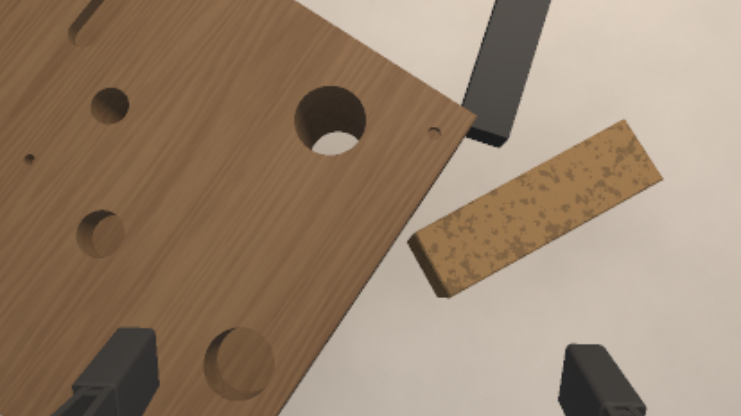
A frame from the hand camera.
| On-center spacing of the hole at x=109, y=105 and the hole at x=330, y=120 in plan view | 8.1 centimetres |
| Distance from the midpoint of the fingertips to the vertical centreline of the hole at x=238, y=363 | 4.2 centimetres |
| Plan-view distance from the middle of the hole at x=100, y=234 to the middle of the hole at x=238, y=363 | 6.7 centimetres |
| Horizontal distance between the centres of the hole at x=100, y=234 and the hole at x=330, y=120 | 9.1 centimetres |
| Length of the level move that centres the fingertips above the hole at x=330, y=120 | 8.0 centimetres |
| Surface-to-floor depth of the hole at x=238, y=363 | 1.9 centimetres |
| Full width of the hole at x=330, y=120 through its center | 2.6 centimetres |
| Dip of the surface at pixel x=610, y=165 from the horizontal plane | 0 deg |
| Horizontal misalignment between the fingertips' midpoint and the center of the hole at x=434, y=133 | 7.9 centimetres |
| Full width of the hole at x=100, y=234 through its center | 1.7 centimetres |
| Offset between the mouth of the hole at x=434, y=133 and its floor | 0.3 centimetres |
